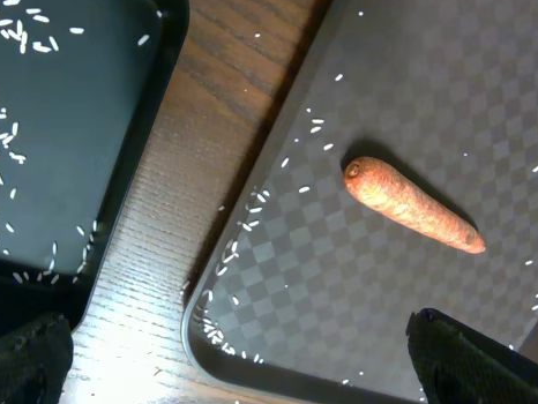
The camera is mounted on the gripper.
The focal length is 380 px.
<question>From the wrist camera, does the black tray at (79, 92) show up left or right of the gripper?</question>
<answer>I'm going with left.</answer>
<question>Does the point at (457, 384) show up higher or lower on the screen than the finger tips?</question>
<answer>In the photo, the point at (457, 384) appears lower than the finger tips.</answer>
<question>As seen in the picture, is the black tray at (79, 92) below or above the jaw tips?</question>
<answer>In the picture, the black tray at (79, 92) is above the jaw tips.</answer>
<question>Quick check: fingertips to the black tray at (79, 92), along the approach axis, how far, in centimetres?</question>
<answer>Still 12.0cm.</answer>
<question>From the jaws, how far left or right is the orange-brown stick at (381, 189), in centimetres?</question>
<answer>8.2cm to the right, more or less.</answer>
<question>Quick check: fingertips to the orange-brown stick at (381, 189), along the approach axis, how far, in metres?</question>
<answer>About 0.122m along the axis.</answer>
